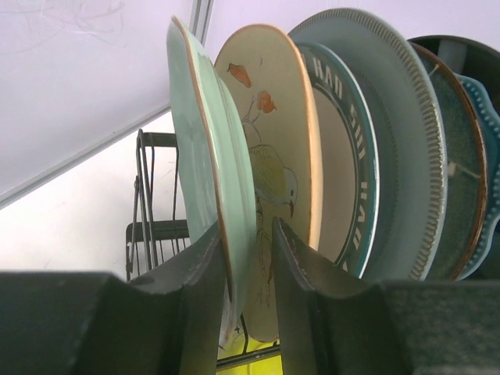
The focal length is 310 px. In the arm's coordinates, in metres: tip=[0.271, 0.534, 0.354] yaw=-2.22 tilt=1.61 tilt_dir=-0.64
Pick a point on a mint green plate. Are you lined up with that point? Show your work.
Mint green plate: at (216, 179)
Going straight down, the gripper lands at: (248, 227)
Error right in the picture ≈ -0.022 m
Error up in the picture ≈ -0.002 m
Picture right, in the arm's axes = (cos(yaw), sin(yaw)) = (cos(-2.22), sin(-2.22)) = (-0.605, -0.797)
Picture up, in the arm's axes = (-sin(yaw), cos(yaw)) = (0.797, -0.605)
Move = error right × picture right + error up × picture up = -0.022 × (-0.605, -0.797) + (-0.002) × (0.797, -0.605) = (0.012, 0.019) m
Goal = tip + move = (0.271, 0.534) + (0.012, 0.019) = (0.283, 0.553) m
Distance to move = √(0.012² + 0.019²) = 0.022 m
Lined up (within 0.02 m)? 0.022 ≥ 0.02, so no
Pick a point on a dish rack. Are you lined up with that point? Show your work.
Dish rack: at (148, 232)
Going straight down, the gripper lands at: (248, 227)
Error right in the picture ≈ -0.053 m
Error up in the picture ≈ 0.044 m
Picture right, in the arm's axes = (cos(yaw), sin(yaw)) = (cos(-2.22), sin(-2.22)) = (-0.605, -0.797)
Picture up, in the arm's axes = (-sin(yaw), cos(yaw)) = (0.797, -0.605)
Move = error right × picture right + error up × picture up = -0.053 × (-0.605, -0.797) + 0.044 × (0.797, -0.605) = (0.067, 0.016) m
Goal = tip + move = (0.271, 0.534) + (0.067, 0.016) = (0.338, 0.550) m
Distance to move = √(0.067² + 0.016²) = 0.069 m
Lined up (within 0.02 m)? 0.069 ≥ 0.02, so no
